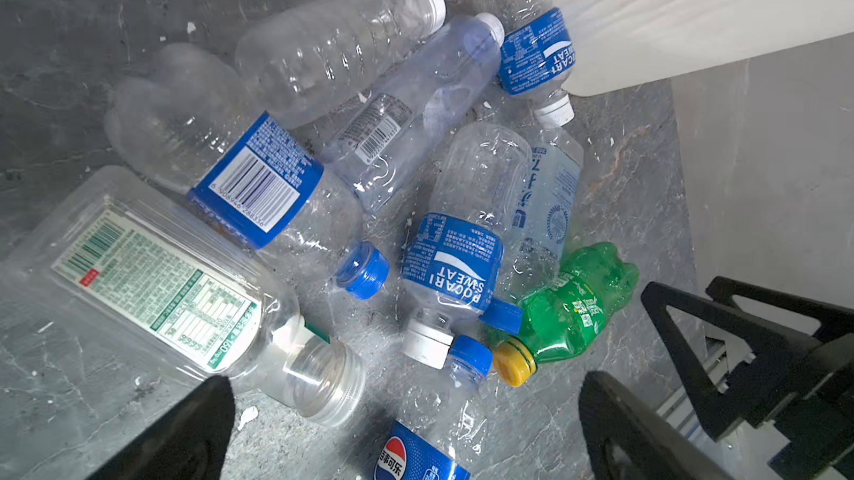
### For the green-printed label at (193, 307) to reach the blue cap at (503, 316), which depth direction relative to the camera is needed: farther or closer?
Farther

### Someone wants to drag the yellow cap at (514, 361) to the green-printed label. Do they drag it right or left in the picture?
Left

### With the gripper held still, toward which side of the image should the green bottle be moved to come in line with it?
Left

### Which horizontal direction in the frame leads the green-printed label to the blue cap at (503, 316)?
Right

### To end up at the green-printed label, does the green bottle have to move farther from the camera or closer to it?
Closer

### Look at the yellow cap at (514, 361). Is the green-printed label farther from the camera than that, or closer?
Closer

